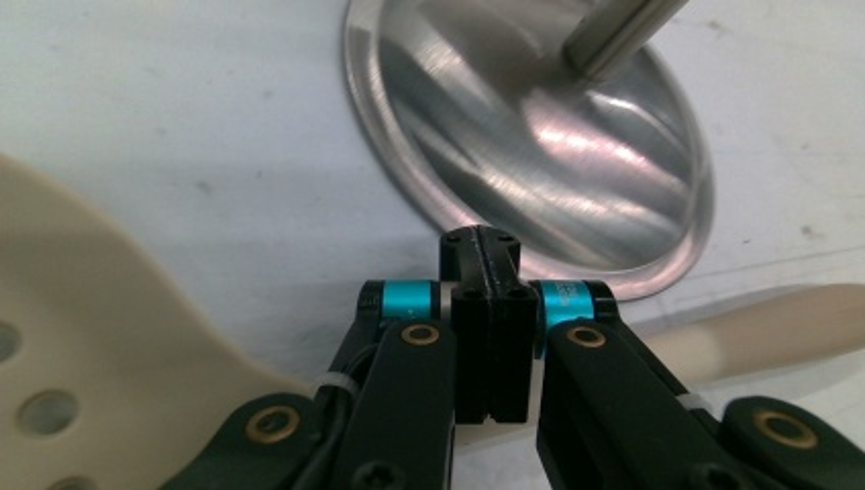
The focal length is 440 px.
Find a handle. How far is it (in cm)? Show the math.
Position in the image: (796, 329)
Edges: (752, 306), (767, 367)
Size in pixels = √((767 − 752)² + (367 − 306)²) = 63 px
Actual size ≈ 1.9 cm
Depth = focal length × actual size / size in pixels = 440 × 1.9 / 63 = 13.3 cm
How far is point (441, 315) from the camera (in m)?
0.075
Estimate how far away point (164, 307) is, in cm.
7.6
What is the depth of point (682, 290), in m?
0.147
